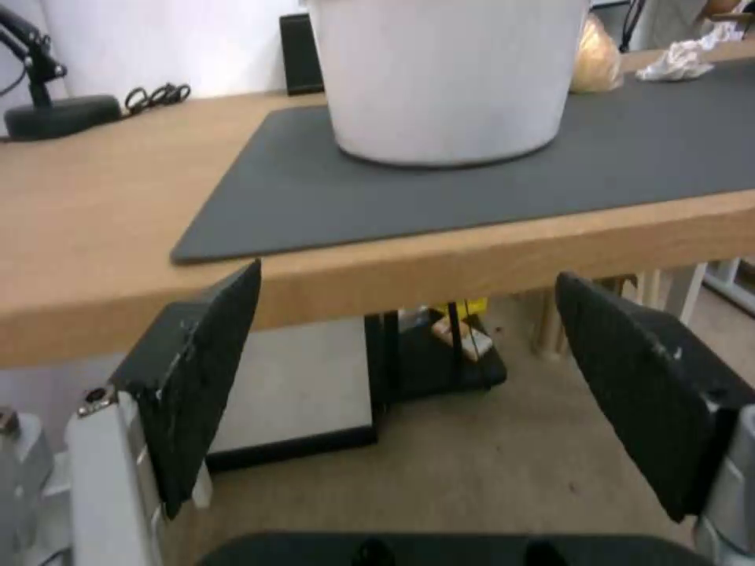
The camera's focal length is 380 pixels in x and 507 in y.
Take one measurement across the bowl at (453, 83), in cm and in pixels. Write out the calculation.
Real size ≈ 17.8 cm
Opposite edges: (325, 83), (569, 83)
Size in pixels = 569 − 325 = 244 px
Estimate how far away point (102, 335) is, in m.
0.180
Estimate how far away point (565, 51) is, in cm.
25.6
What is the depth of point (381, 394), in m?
1.169
